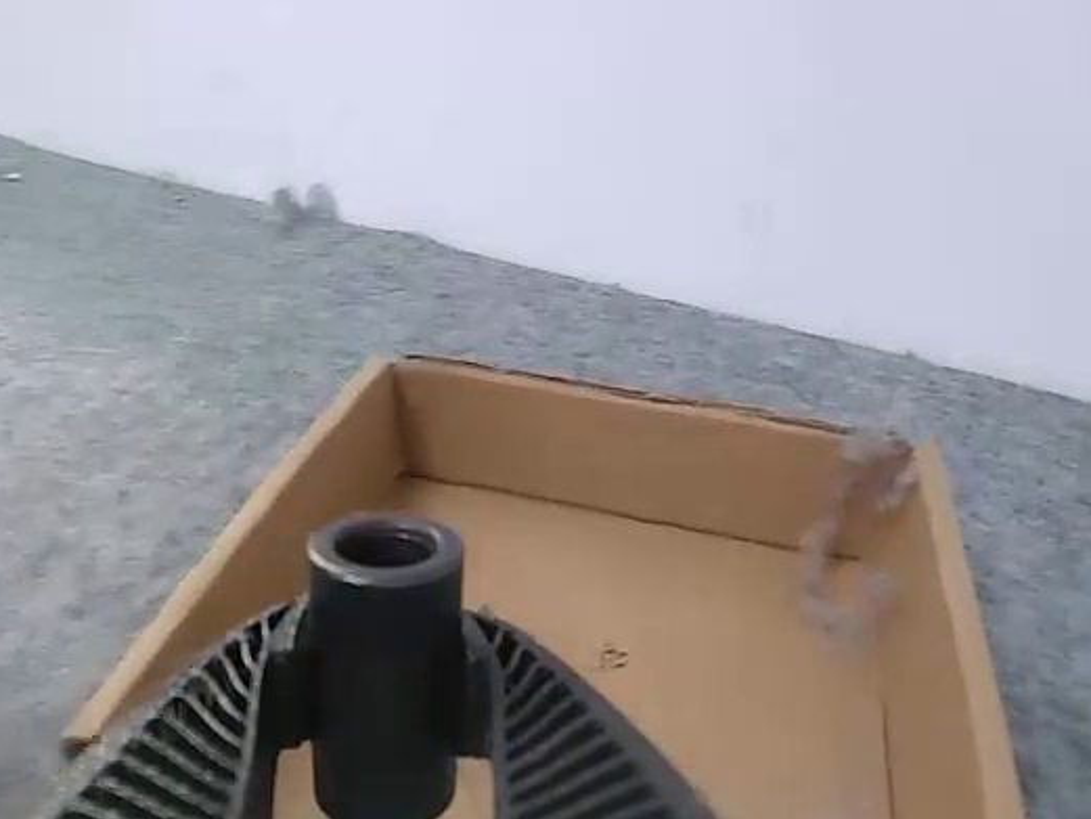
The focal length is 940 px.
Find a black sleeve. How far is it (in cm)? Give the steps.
Location: (382, 696)
Endpoints: (310, 674), (468, 674)
Apparent span = 468 - 310 = 158 px
Actual span ≈ 1.9 cm
Distance from the camera = focal length * actual span / apparent span = 940 * 1.9 / 158 = 11.3 cm
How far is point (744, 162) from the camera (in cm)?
41.2
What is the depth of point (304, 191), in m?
0.52
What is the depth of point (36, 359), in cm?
38.9
